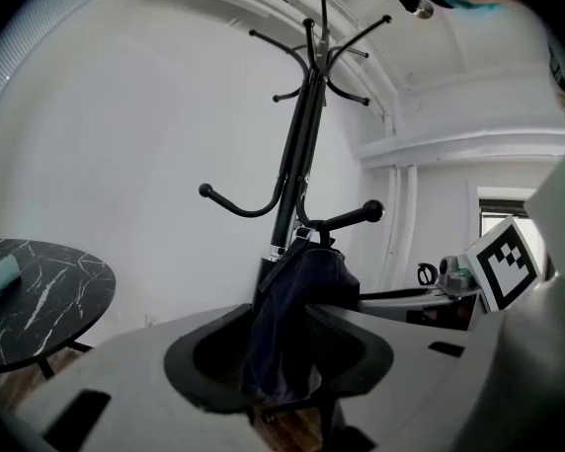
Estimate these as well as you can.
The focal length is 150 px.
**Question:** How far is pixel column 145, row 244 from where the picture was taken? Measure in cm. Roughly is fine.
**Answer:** 57 cm.

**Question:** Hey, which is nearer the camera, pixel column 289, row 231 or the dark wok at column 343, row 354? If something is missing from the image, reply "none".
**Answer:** none

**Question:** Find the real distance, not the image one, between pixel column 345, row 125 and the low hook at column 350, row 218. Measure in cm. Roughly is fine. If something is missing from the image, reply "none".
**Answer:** 161 cm.

